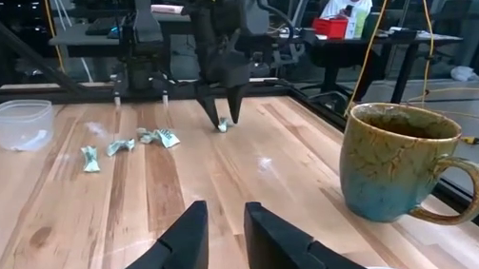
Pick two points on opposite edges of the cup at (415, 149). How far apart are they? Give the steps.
Real span ≈ 12.1 cm
Edge pixels: (412, 216), (417, 108)
Span in pixels = sqrt((417 - 412)^2 + (216 - 108)^2) = 108 px
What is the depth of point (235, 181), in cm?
41.7
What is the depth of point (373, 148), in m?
0.298
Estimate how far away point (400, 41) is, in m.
2.500
